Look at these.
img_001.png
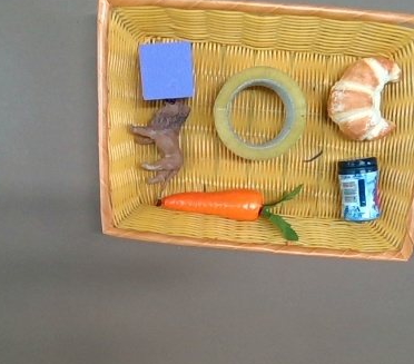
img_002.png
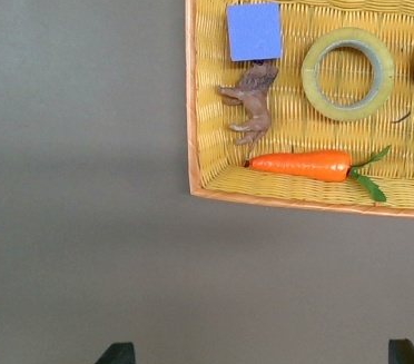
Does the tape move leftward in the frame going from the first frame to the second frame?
no

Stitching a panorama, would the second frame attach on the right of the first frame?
no

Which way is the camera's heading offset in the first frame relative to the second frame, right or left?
right

